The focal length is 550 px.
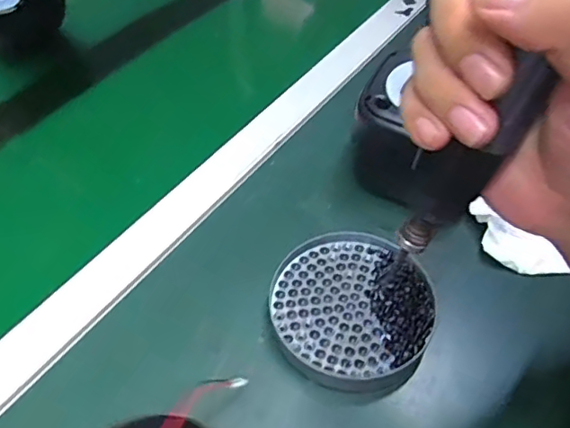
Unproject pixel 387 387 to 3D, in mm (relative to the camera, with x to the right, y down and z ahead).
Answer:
(70, 118, 375)

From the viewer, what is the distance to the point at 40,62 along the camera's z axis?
627 mm

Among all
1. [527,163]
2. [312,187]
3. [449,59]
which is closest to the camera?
[449,59]

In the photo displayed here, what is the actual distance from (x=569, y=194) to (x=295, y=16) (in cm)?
89.7

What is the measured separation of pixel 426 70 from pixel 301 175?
29.8cm

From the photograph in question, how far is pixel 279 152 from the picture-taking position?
1.659 feet

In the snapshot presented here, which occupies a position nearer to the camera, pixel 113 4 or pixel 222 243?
pixel 222 243

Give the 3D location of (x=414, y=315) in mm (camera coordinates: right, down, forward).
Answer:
(90, 70, 380)

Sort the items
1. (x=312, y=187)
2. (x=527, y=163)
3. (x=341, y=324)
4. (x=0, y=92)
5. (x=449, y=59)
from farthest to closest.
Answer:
(x=0, y=92) > (x=312, y=187) > (x=341, y=324) > (x=527, y=163) > (x=449, y=59)

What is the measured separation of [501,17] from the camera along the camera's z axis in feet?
0.521

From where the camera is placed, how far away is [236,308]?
16.40 inches

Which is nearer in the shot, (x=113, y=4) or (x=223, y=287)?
(x=223, y=287)

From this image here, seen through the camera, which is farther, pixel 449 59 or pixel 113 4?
pixel 113 4

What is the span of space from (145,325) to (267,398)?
0.344 ft

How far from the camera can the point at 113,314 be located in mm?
399

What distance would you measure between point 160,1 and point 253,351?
898 millimetres

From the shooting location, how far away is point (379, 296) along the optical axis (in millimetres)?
393

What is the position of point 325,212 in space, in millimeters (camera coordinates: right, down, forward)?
(34, -1, 465)

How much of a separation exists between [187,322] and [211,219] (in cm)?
9.1

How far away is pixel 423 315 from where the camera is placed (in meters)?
0.380

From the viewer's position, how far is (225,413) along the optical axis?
14.43 inches

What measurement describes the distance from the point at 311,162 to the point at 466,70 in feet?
1.067

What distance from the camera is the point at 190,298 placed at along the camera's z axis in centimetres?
41.9
